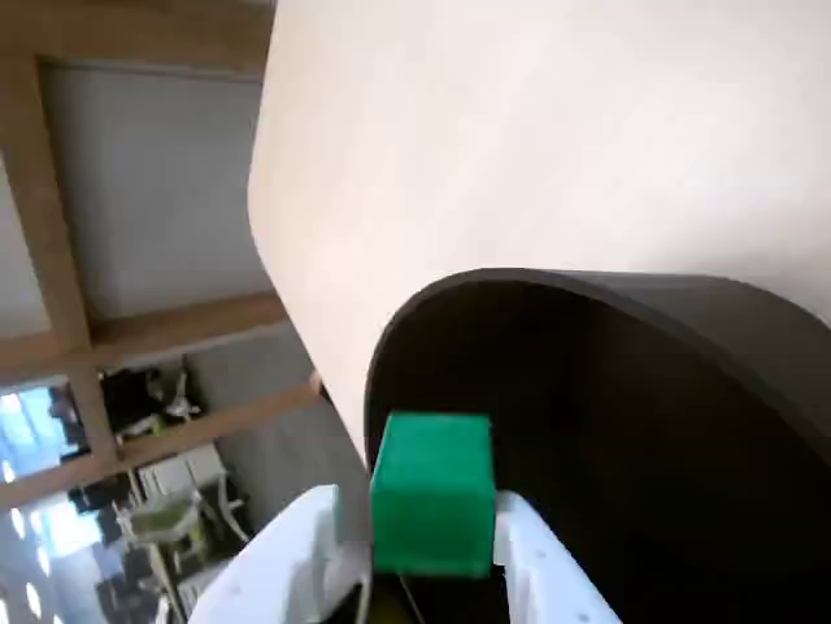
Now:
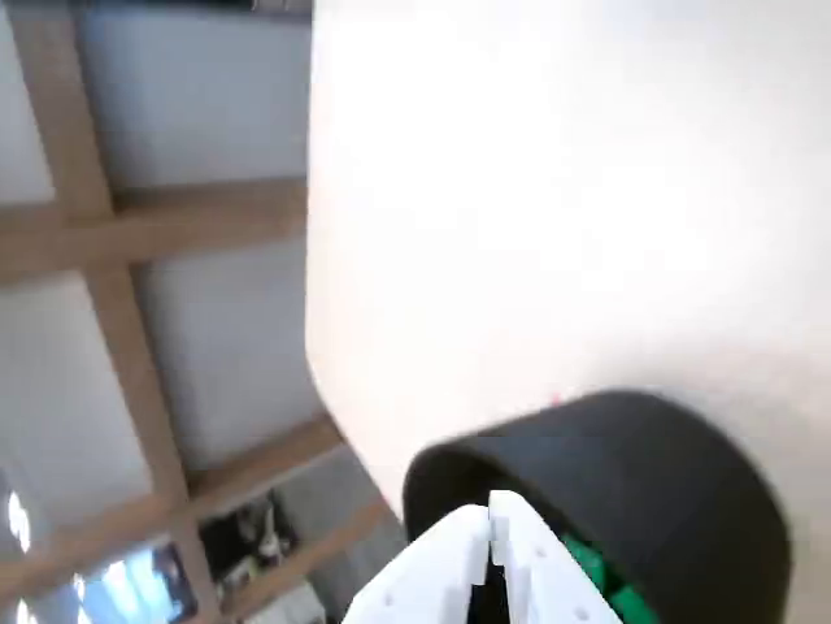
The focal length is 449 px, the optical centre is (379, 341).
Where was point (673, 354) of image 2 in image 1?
[809, 263]
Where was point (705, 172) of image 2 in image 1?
out of view
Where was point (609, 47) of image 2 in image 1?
out of view
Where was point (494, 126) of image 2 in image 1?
out of view
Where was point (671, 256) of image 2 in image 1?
out of view
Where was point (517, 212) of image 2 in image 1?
[643, 29]
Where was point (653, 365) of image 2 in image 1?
[773, 276]
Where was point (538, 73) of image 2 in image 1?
out of view
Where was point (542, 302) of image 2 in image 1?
[634, 169]
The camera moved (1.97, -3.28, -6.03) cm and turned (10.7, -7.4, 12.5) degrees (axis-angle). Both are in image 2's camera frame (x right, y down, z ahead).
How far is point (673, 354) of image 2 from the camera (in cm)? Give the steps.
In image 1: (809, 263)
Lens distortion: small
Without the rotation = (809, 263) rotated by (-10.7, 7.4, -12.5) degrees = (894, 235)
Parallax in x = 894 - 673 = 221 px
Pixels from centre = 894 - 379 = 515 px
Depth = (focal length × move right - pixels from centre × move ahead) / parallax = (449 × 1.97 - 515 × (-6.03)) / 221 = (884.53 - (-3105.45)) / 221 = 3989.98 / 221 = 18.1 cm
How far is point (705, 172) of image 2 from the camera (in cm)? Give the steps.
In image 1: out of view, so can't triangulate
Estimated depth ≈ 15.3 cm
